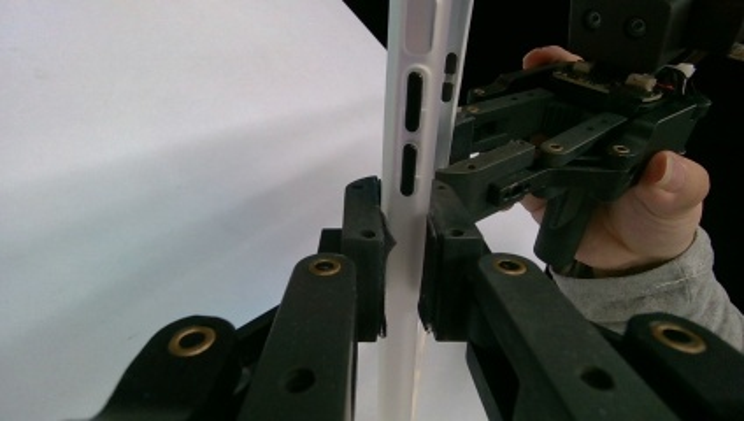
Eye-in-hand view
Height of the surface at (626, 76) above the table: 19.4 cm.
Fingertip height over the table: 13.6 cm.
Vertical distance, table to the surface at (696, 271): 15.6 cm.
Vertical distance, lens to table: 20.0 cm.
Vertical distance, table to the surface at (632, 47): 20.2 cm.
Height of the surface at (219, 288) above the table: 0.0 cm.
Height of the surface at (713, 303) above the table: 14.9 cm.
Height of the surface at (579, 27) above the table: 19.3 cm.
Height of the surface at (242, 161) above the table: 0.0 cm.
